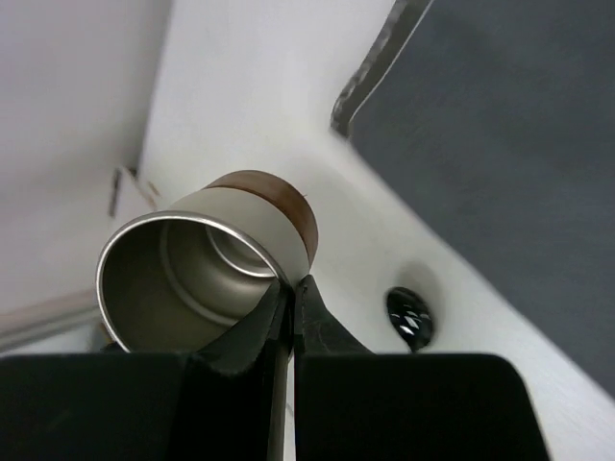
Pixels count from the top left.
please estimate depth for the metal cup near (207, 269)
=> 18.0 cm
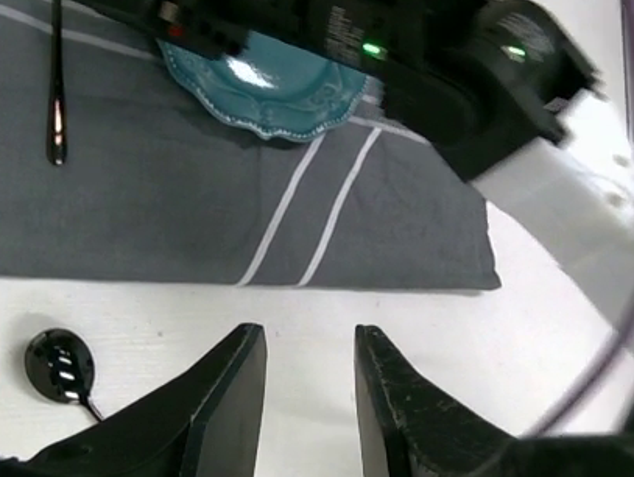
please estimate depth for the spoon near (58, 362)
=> 36.1 cm
